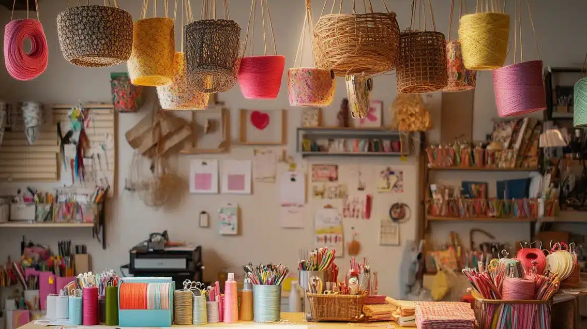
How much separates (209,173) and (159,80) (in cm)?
254

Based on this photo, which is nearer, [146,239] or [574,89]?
[574,89]

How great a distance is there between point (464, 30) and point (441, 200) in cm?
263

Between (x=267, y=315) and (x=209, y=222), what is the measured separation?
2.22 metres

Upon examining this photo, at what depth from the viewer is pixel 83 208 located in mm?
5228

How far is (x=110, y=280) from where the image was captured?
333 cm

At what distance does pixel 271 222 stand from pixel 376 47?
311cm

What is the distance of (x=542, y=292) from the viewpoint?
117 inches

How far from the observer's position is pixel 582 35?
547cm

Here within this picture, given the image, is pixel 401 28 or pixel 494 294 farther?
pixel 401 28

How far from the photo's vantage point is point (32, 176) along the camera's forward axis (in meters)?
5.40

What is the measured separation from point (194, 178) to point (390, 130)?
67.2 inches

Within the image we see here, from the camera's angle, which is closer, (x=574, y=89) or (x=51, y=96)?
(x=574, y=89)

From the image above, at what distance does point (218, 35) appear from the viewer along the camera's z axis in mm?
2729

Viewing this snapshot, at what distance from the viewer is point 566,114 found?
17.3ft

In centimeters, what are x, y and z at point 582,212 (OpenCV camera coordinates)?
(232, 39, 519)

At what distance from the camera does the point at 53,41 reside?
5.50 m

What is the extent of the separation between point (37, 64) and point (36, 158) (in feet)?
8.71

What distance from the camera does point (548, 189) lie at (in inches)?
201

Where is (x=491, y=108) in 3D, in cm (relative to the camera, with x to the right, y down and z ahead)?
(167, -47, 547)

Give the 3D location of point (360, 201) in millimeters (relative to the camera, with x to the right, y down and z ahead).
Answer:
(565, 314, 5431)
